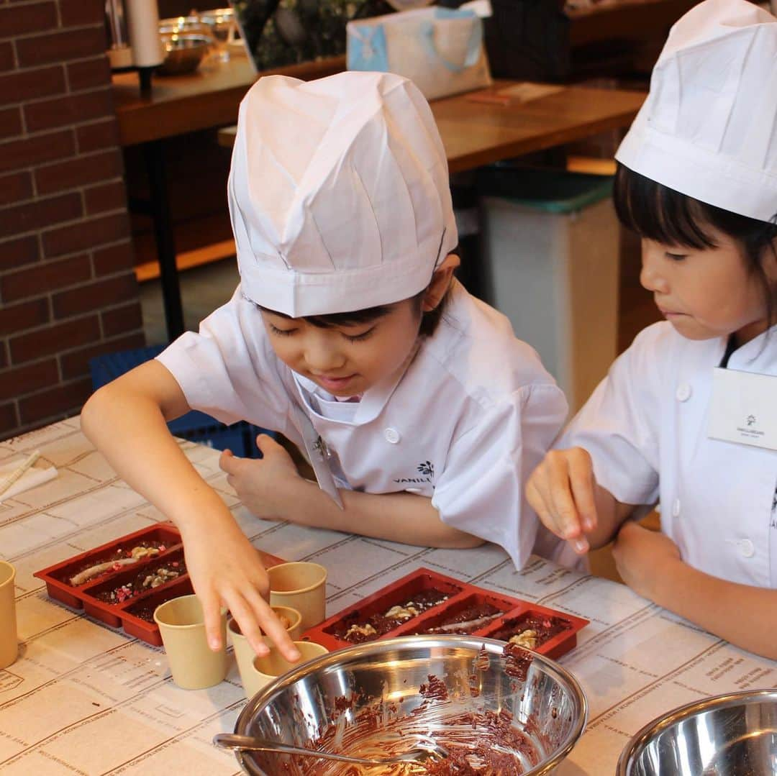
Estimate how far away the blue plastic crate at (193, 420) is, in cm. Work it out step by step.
Edge pixels: (91, 360), (260, 456)
Actual size ~ 42.0 cm
Apparent size = sqrt((260 - 91)**2 + (456 - 360)**2) = 194 px
Focal length ~ 1150 px
Distance from the camera = focal length * actual size / apparent size = 1150 * 42.0 / 194 = 249.0 cm
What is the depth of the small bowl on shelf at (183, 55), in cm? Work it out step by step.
Edge pixels: (157, 74), (208, 38)
Actual size ~ 18.1 cm
Apparent size = sqrt((208 - 157)**2 + (74 - 38)**2) = 62 px
Distance from the camera = focal length * actual size / apparent size = 1150 * 18.1 / 62 = 335.7 cm
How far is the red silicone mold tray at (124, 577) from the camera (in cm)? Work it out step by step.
Edge pixels: (47, 594), (180, 541)
Actual size ~ 16.0 cm
Apparent size = sqrt((180 - 47)**2 + (594 - 541)**2) = 143 px
Distance from the camera = focal length * actual size / apparent size = 1150 * 16.0 / 143 = 128.7 cm
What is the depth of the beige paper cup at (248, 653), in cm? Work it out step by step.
Edge pixels: (295, 610), (242, 684)
Actual size ~ 8.3 cm
Apparent size = sqrt((295 - 242)**2 + (684 - 610)**2) = 91 px
Distance from the camera = focal length * actual size / apparent size = 1150 * 8.3 / 91 = 104.9 cm
